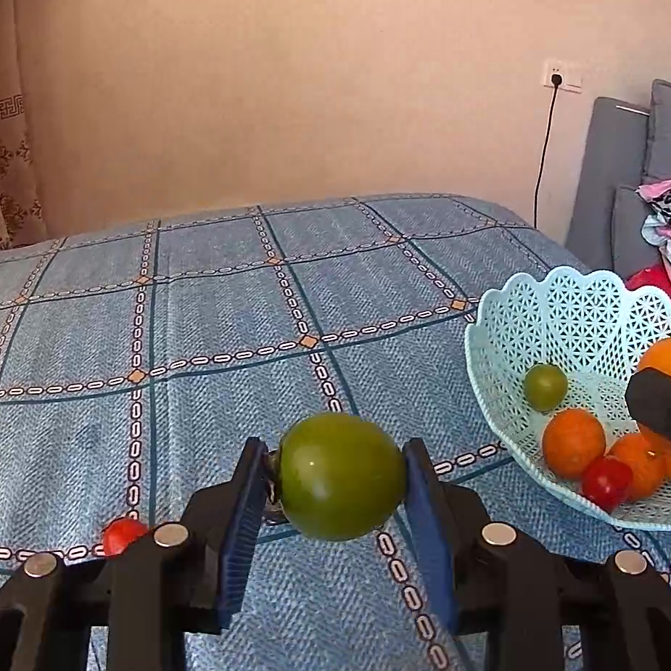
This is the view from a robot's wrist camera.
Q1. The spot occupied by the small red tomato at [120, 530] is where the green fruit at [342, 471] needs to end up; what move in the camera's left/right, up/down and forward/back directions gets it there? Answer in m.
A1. 0.104 m to the left / 0.060 m down / 0.081 m forward

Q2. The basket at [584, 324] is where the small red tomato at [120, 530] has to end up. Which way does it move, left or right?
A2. Right

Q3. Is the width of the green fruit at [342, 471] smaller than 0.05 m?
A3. Yes

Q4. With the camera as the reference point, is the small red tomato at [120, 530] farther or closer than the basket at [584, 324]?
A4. Closer

